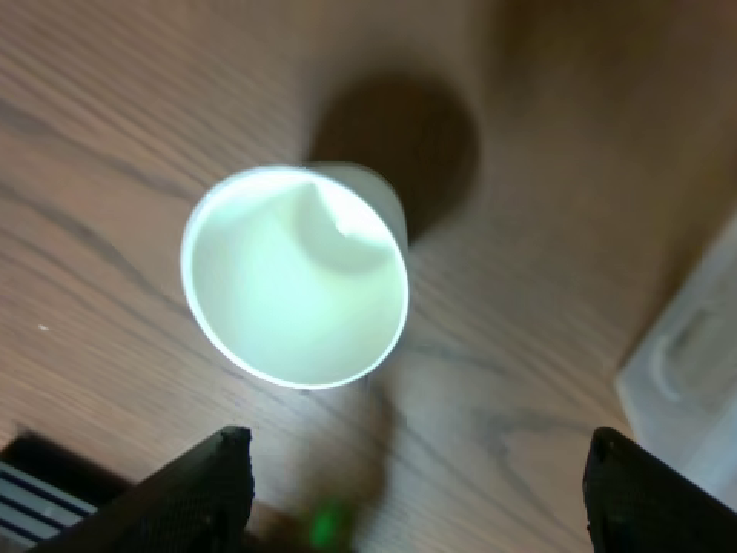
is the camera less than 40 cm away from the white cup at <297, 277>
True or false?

True.

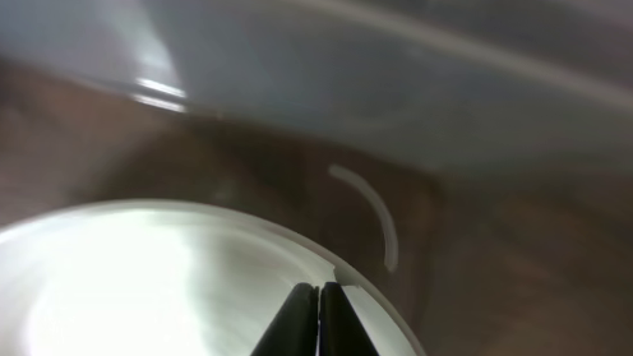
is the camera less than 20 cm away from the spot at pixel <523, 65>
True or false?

True.

